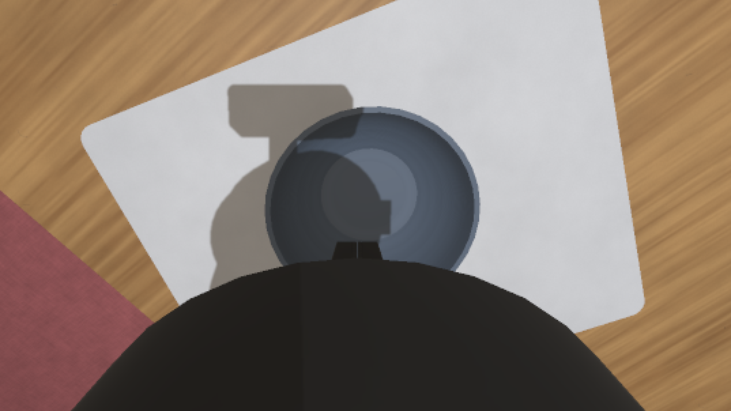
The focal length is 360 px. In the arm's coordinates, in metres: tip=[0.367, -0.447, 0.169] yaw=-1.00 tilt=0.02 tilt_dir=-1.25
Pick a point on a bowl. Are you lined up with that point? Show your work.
Bowl: at (373, 191)
Spot straight below the gripper: (353, 183)
Error right in the picture ~ 0.013 m
Error up in the picture ~ -0.005 m
Picture right, in the arm's axes = (cos(yaw), sin(yaw)) = (cos(-1.00), sin(-1.00)) = (0.540, -0.841)
Picture up, in the arm's axes = (-sin(yaw), cos(yaw)) = (0.841, 0.540)
Move = error right * picture right + error up * picture up = 0.013 * (0.540, -0.841) + (-0.005) * (0.841, 0.540) = (0.003, -0.014) m
Target = tip + move = (0.367, -0.447) + (0.003, -0.014) = (0.370, -0.461) m
Length of the move = sqrt(0.003**2 + (-0.014)**2) = 0.014 m
Lined up (within 0.02 m)? 0.014 < 0.02, so yes
